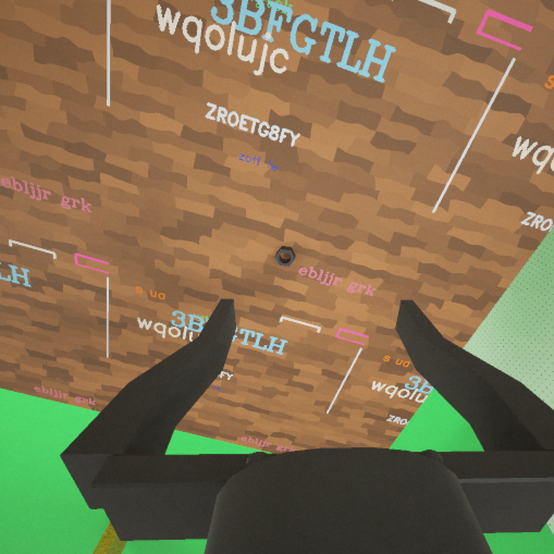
Measured along the approach axis, the fingertips are short of the nut at <281, 259> by twelve centimetres.
Measured along the approach axis, the fingertips are short of pixel <522, 214> by eleven centimetres.
Measured along the approach axis, the fingertips are short of pixel <284, 89> by twelve centimetres.
Measured along the approach axis, the fingertips are short of pixel <101, 138> by thirteen centimetres.
Seen from the wrist camera, pixel <522, 214> is offset from the fingertips by eighteen centimetres to the right.
To be in line with pixel <101, 138>, the fingertips should slide seventeen centimetres to the left.
